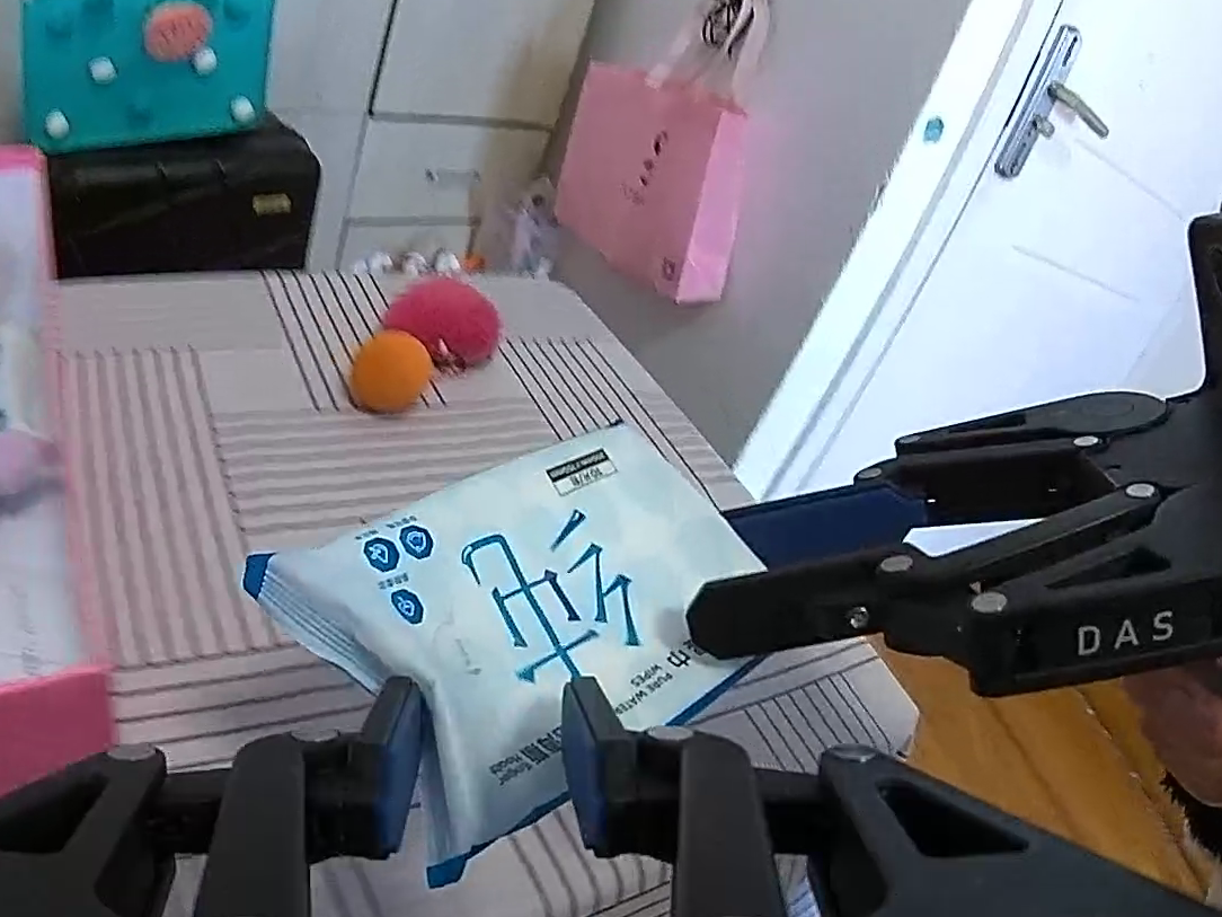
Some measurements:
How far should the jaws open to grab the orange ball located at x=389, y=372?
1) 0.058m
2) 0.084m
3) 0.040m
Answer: 3
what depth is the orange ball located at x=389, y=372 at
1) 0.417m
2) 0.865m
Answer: 1
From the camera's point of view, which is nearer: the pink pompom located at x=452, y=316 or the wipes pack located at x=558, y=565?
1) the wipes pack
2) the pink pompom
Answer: 1
